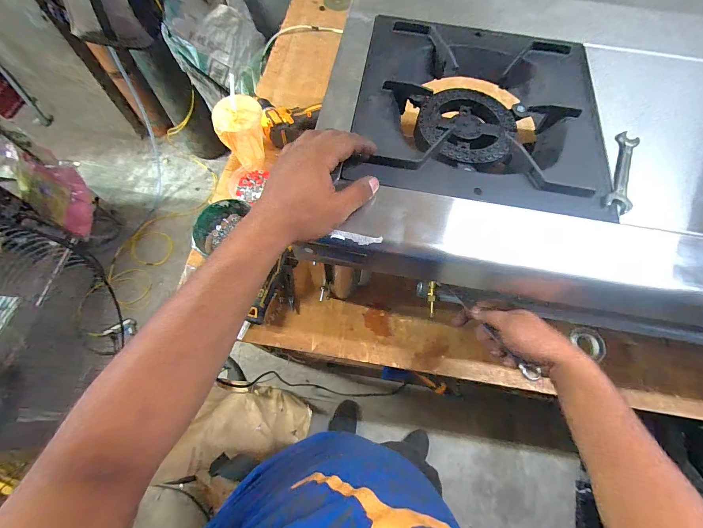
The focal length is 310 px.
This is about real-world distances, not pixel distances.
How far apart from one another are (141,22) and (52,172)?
62.9 centimetres

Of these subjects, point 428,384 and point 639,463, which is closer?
point 639,463

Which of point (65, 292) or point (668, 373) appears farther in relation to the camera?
point (65, 292)

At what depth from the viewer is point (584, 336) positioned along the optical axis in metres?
0.57

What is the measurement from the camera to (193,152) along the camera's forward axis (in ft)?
5.30

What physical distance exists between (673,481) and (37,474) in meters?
0.51

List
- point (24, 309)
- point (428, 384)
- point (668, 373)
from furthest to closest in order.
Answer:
point (24, 309), point (428, 384), point (668, 373)

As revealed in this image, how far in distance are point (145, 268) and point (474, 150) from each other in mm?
1555

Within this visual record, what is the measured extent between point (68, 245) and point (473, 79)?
5.201ft

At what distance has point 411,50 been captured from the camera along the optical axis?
1.376ft

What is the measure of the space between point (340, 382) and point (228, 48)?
1.29m

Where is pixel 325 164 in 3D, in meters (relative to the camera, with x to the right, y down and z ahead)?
(-0.023, -0.090, 0.279)

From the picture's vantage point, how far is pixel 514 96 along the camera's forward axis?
1.420 feet

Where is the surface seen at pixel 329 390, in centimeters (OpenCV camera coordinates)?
(-9.2, 52.2, 126.9)

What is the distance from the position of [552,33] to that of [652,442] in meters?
0.54

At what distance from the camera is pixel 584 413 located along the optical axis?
32.9cm

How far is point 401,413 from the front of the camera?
126.7 centimetres

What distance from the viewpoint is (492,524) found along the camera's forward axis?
112.0cm

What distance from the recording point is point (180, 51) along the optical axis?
105.5 cm

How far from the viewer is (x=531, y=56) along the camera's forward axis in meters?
0.42

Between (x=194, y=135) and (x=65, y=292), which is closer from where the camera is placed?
(x=65, y=292)

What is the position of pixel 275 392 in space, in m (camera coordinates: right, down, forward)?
(-0.286, 0.483, 1.159)

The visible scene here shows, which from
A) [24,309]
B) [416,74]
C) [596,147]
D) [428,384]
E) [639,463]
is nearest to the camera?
[639,463]
